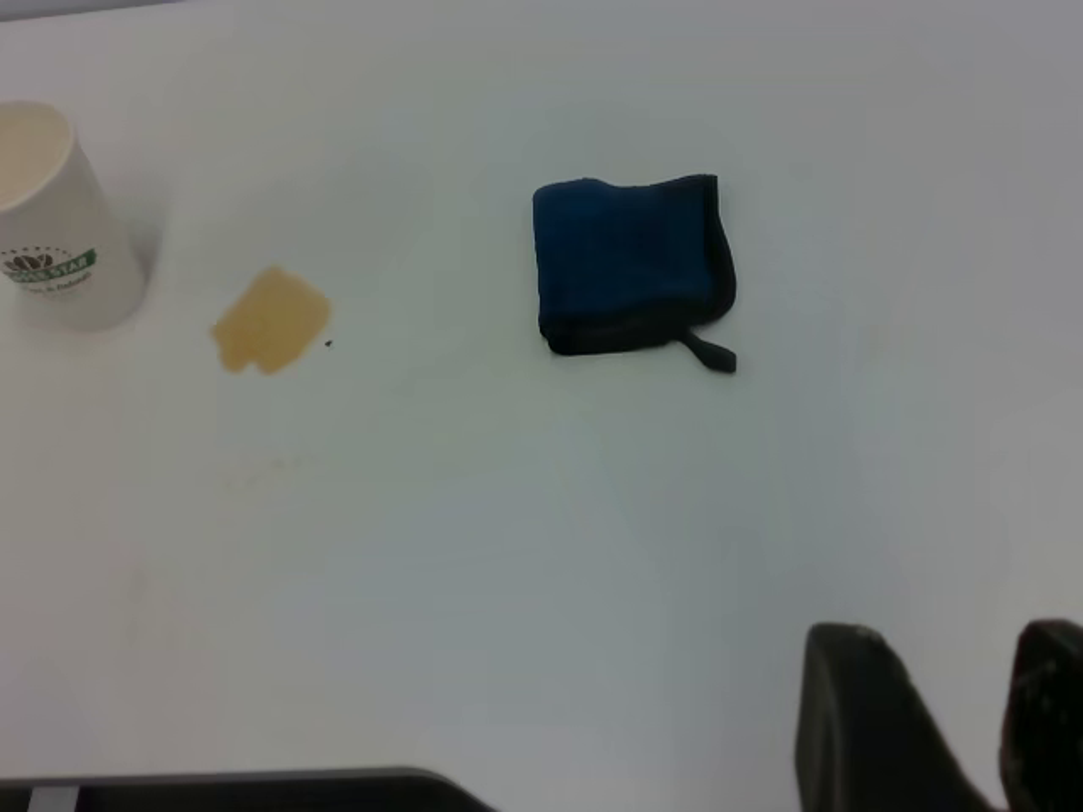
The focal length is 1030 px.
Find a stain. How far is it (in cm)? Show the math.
Position in the image: (273, 323)
Opposite edges: (227, 369), (312, 284)
Size in pixels = √((312 − 227)² + (369 − 284)²) = 120 px
True size ≈ 7.1 cm
Depth = focal length × true size / size in pixels = 1030 × 7.1 / 120 = 60.9 cm
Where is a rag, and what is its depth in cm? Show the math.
Position in the image: (630, 261)
Opposite edges: (537, 279), (735, 273)
Size in pixels = √((735 − 537)² + (279 − 273)²) = 198 px
True size ≈ 11.1 cm
Depth = focal length × true size / size in pixels = 1030 × 11.1 / 198 = 57.7 cm
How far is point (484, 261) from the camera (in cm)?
61.0
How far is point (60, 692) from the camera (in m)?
0.500
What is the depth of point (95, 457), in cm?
56.8
